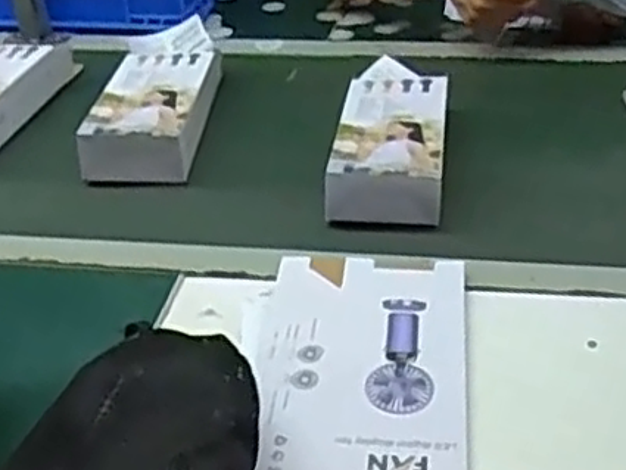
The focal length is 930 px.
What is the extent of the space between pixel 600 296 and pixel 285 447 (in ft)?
0.86

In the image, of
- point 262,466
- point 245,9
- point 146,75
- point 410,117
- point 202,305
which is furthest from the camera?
point 245,9

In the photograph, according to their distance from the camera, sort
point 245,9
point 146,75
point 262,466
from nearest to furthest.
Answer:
point 262,466
point 146,75
point 245,9

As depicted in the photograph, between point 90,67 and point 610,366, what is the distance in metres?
0.71

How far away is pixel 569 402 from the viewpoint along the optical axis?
1.960ft

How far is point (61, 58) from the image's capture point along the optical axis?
103.7 cm

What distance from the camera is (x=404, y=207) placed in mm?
770

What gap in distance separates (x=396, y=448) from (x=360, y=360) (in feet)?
0.25

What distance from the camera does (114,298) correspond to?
739 millimetres

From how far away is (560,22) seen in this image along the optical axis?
3.473ft

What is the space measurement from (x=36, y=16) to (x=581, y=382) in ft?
2.65

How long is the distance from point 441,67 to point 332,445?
0.45 metres

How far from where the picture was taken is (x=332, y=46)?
109.5 centimetres

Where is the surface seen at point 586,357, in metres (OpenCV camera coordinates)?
(0.189, 0.084, 0.629)

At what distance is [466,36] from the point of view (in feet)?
3.61

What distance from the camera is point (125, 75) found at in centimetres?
95.1

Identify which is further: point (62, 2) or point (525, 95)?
point (62, 2)

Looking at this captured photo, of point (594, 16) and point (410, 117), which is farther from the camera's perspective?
point (594, 16)

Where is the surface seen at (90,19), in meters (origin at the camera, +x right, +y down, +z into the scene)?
(-0.269, -0.260, 1.149)

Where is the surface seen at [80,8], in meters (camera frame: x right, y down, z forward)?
(-0.280, -0.274, 1.146)

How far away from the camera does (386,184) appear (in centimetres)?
76.8

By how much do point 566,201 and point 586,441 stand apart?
288 mm
